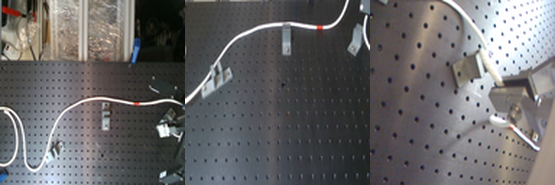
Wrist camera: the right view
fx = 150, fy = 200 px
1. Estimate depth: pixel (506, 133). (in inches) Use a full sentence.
The z-distance from the camera to pixel (506, 133) is 12.3 inches.
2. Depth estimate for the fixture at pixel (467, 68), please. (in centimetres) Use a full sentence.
The estimated depth of the fixture at pixel (467, 68) from the camera is 24.0 centimetres.
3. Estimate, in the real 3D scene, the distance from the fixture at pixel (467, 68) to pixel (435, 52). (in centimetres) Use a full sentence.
The real-world distance between the fixture at pixel (467, 68) and pixel (435, 52) is approximately 5.4 centimetres.
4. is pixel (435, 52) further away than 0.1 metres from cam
yes
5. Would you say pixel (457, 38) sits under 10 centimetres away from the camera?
no
